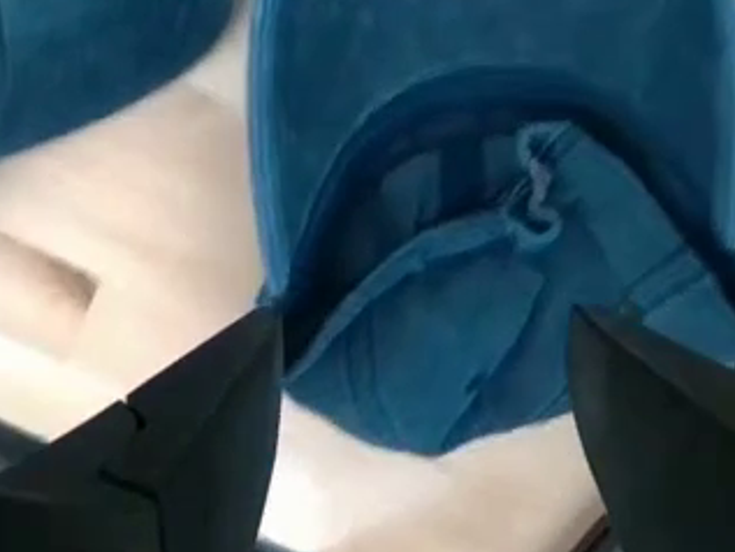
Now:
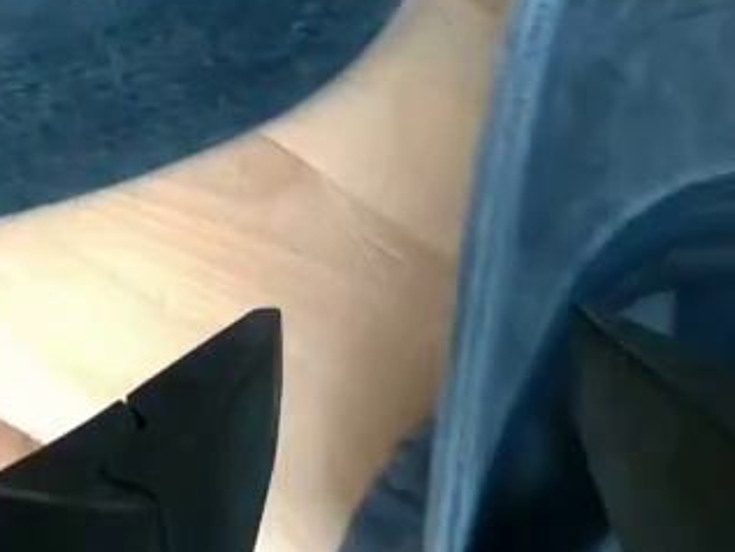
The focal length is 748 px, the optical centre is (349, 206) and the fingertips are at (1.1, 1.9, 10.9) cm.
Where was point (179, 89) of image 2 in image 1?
[125, 62]
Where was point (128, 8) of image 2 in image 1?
[88, 24]
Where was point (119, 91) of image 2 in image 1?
[93, 68]
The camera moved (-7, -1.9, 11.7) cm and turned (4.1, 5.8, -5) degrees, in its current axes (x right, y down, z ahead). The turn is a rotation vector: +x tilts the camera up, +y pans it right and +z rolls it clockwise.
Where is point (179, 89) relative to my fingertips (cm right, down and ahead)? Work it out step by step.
In image 1: (125, 62)
Lens distortion: small
Corrected for the turn = (125, 62) rotated by (-4.1, -5.8, 5) degrees = (55, 90)
Disparity in x = 55 − 179 = -124 px
Pixels from centre = 55 − 349 = -294 px
Depth = (focal length × move right − pixels from centre × move ahead) ÷ disparity = (748 × (-7) − (-294) × 11.7) ÷ (-124) = (-5236 − (-3439.8)) ÷ (-124) = -1796.2 ÷ (-124) = 14.5 cm
Right of the camera = (x − centre x) × depth ÷ focal length = (179 − 349) × 14.5 ÷ 748 = -3.3 cm
Down from the camera = (y − centre y) × depth ÷ focal length = (89 − 206) × 14.5 ÷ 748 = -2.3 cm
Offset = (right, down, depth) − fingertips = (-3.3, -2.3, 14.5) − (1.1, 1.9, 10.9) = (-4.4, -4.2, 3.6) cm
Between the fingers? no
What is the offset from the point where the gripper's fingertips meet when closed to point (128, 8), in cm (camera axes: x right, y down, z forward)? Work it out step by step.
In image 1: (88, 24)
Lens distortion: small
Corrected for the turn = (88, 24) rotated by (-4.1, -5.8, 5) degrees = (20, 48)
Disparity in x = 20 − 128 = -108 px
Pixels from centre = 20 − 349 = -329 px
Depth = (focal length × move right − pixels from centre × move ahead) ÷ disparity = (748 × (-7) − (-329) × 11.7) ÷ (-108) = (-5236 − (-3849.3)) ÷ (-108) = -1386.7 ÷ (-108) = 12.8 cm
Right of the camera = (x − centre x) × depth ÷ focal length = (128 − 349) × 12.8 ÷ 748 = -3.8 cm
Down from the camera = (y − centre y) × depth ÷ focal length = (8 − 206) × 12.8 ÷ 748 = -3.4 cm
Offset = (right, down, depth) − fingertips = (-3.8, -3.4, 12.8) − (1.1, 1.9, 10.9) = (-4.9, -5.3, 1.9) cm
Between the fingers? no
